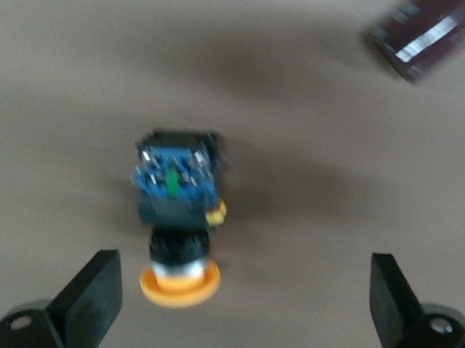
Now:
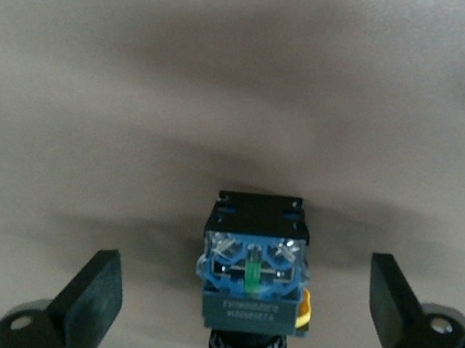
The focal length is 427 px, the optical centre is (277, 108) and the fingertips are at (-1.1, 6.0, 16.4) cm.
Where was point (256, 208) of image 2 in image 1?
[178, 136]
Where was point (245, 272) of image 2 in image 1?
[167, 181]
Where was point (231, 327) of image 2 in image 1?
[160, 224]
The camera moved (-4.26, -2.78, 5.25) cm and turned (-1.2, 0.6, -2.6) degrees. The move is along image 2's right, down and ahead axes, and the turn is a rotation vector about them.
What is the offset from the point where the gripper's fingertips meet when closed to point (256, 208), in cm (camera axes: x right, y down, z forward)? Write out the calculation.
Match in image 1: (178, 136)
Lens distortion: small
With the camera's turn undone = (178, 136) rotated by (1.2, -0.6, 2.6) degrees = (172, 122)
Parallax in y = 122 - 208 = -86 px
Pixels from centre = 122 - 108 = 14 px
Depth = (focal length * move down - pixels from centre * move ahead) / parallax = (427 * (-2.78) - 14 * 5.25) / (-86) = (-1187.06 - 73.5) / (-86) = -1260.56 / (-86) = 14.7 cm
Right of the camera = (x - centre x) * depth / focal length = (256 - 277) * 14.7 / 427 = -0.7 cm
Down from the camera = (y - centre y) * depth / focal length = (208 - 108) * 14.7 / 427 = 3.4 cm
Offset = (right, down, depth) - fingertips = (-0.7, 3.4, 14.7) - (-1.1, 6.0, 16.4) = (0.4, -2.6, -1.7) cm
Between the fingers? no
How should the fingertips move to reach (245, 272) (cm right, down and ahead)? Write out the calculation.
Match in image 1: (167, 181)
Lens distortion: small
With the camera's turn undone = (167, 181) rotated by (1.2, -0.6, 2.6) degrees = (160, 167)
Parallax in y = 167 - 272 = -105 px
Pixels from centre = 167 - 108 = 59 px
Depth = (focal length * move down - pixels from centre * move ahead) / parallax = (427 * (-2.78) - 59 * 5.25) / (-105) = (-1187.06 - 309.75) / (-105) = -1496.81 / (-105) = 14.3 cm
Right of the camera = (x - centre x) * depth / focal length = (245 - 277) * 14.3 / 427 = -1.1 cm
Down from the camera = (y - centre y) * depth / focal length = (272 - 108) * 14.3 / 427 = 5.5 cm
Offset = (right, down, depth) - fingertips = (-1.1, 5.5, 14.3) - (-1.1, 6.0, 16.4) = (0.0, -0.5, -2.1) cm
Between the fingers? yes
